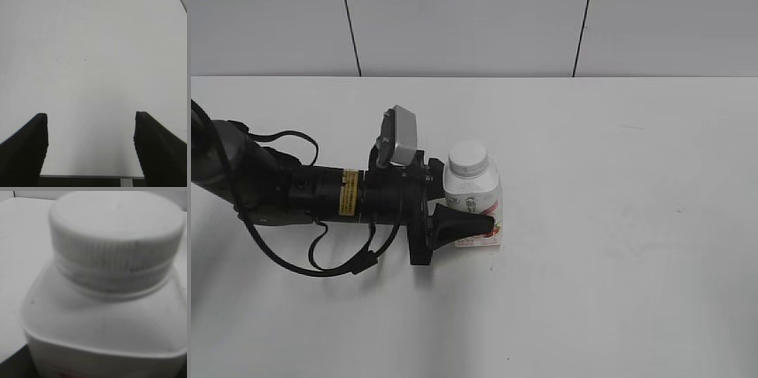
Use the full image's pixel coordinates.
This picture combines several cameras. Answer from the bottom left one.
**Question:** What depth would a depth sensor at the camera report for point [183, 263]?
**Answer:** 28.7 centimetres

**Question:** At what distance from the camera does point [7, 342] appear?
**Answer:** 16.2 centimetres

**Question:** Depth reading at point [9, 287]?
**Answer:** 20.9 centimetres

